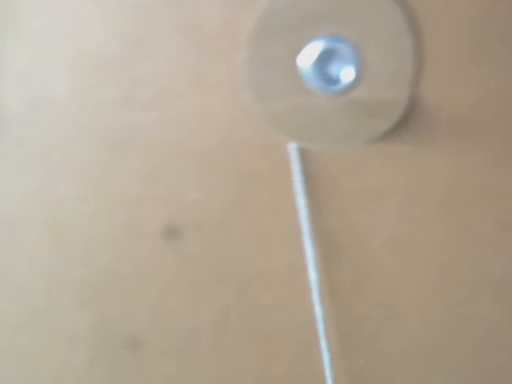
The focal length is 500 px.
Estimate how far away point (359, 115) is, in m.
0.081
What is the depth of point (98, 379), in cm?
9.9
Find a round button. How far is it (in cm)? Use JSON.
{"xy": [332, 60], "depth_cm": 7.8}
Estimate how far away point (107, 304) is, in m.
0.095
